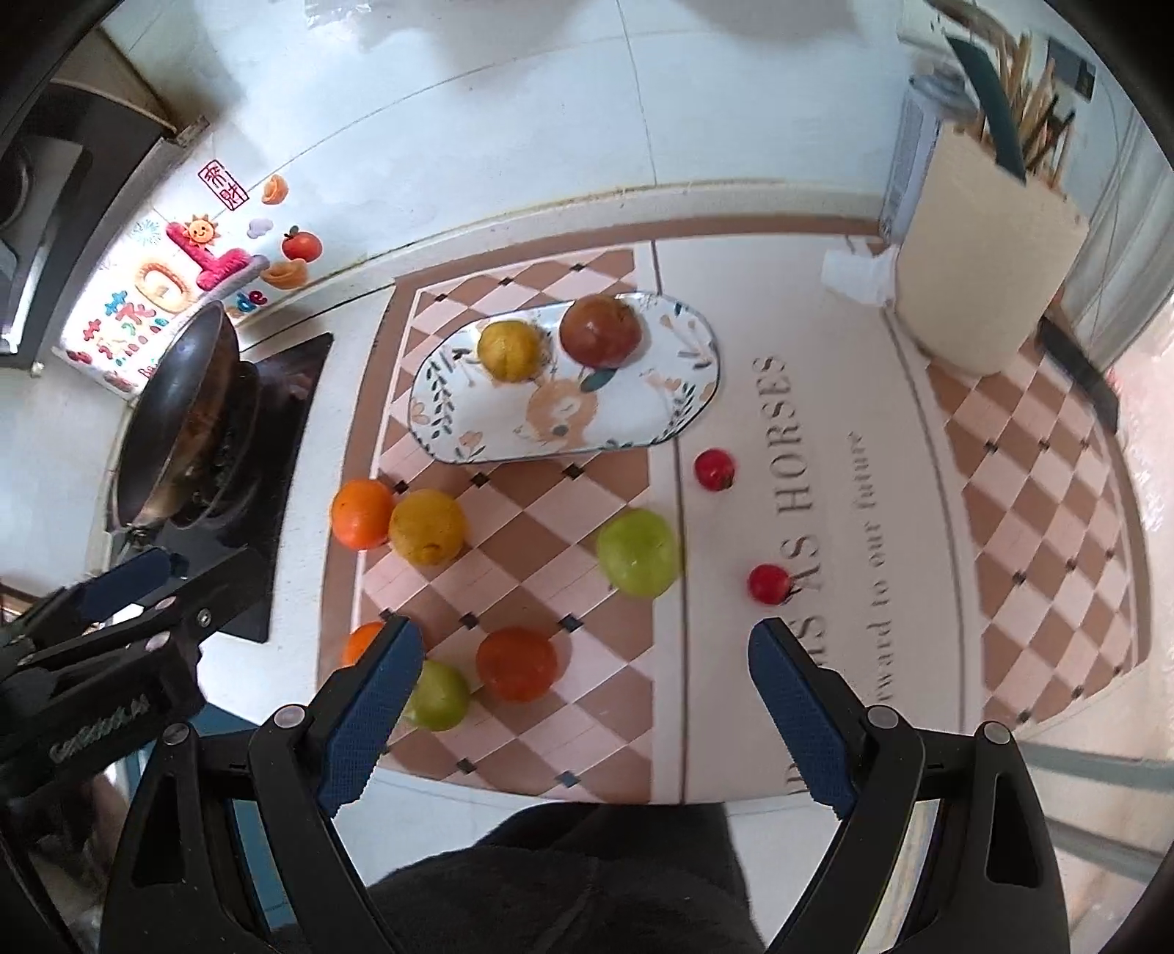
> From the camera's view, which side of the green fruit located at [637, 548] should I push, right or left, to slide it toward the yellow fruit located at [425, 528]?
Right
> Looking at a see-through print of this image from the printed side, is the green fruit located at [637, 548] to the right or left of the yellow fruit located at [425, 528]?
Right
